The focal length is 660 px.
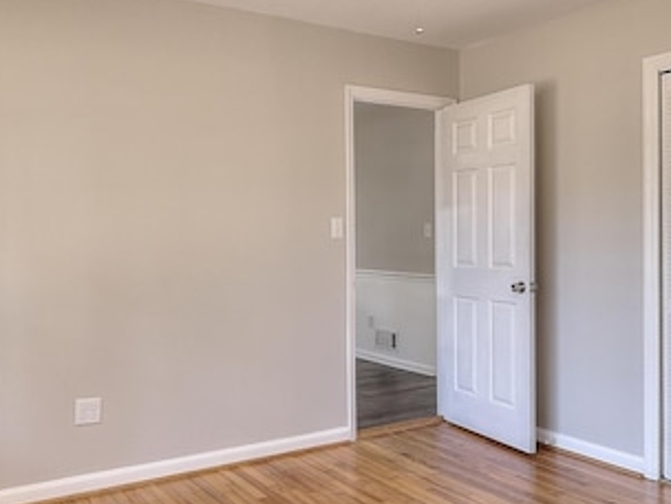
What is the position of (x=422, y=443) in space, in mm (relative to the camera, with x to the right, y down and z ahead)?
(505, 1134, 4025)

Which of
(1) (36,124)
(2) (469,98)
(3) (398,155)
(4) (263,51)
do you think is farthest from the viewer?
(3) (398,155)

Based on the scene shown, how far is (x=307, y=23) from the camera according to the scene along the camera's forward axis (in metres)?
3.82

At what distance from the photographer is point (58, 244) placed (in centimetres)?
303

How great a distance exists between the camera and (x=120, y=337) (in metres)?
3.21

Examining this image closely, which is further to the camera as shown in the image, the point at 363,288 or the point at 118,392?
the point at 363,288

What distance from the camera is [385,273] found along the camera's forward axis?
630cm

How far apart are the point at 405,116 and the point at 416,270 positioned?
138 centimetres

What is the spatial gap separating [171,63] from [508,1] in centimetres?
181

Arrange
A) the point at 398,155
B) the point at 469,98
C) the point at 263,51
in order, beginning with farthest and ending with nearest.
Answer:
the point at 398,155
the point at 469,98
the point at 263,51

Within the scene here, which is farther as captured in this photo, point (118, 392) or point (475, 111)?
point (475, 111)

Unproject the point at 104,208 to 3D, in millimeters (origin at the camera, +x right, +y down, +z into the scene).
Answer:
(-1134, -213, 3157)

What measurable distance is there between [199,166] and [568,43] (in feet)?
7.16

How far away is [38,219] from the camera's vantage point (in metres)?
2.98

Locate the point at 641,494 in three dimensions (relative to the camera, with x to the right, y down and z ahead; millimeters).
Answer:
(1443, 1148, 3304)

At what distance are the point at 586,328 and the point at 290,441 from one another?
177 cm

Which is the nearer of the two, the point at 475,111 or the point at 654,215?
the point at 654,215

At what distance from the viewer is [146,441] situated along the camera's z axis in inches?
130

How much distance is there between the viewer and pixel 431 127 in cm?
584

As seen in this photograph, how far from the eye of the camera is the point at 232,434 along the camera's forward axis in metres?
3.58

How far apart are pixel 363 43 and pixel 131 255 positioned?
6.34 feet

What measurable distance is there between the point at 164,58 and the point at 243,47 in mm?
476

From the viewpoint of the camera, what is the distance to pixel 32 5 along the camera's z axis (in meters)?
2.96
